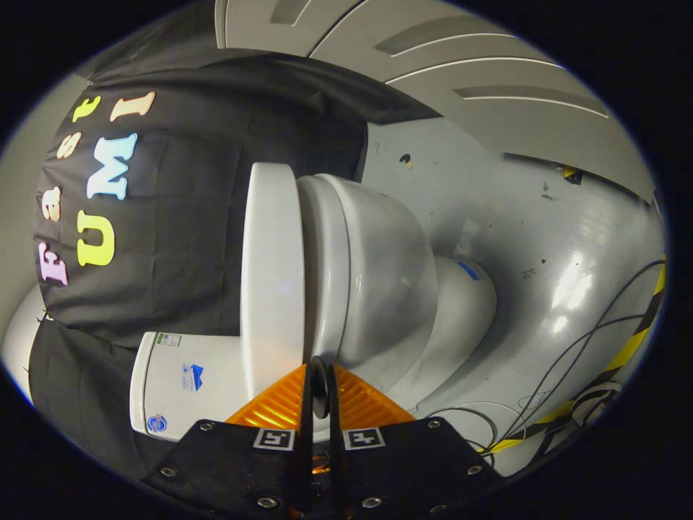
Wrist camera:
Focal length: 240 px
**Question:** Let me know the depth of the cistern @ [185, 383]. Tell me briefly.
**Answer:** 31.9 centimetres from the camera.

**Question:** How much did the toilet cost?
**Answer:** Can't tell from the photo

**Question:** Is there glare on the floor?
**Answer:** Yes, bright reflections

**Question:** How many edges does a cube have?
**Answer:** Twelve edges

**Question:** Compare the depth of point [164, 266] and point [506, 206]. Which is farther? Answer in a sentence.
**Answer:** Point [164, 266] is further away.

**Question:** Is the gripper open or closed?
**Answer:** Closed

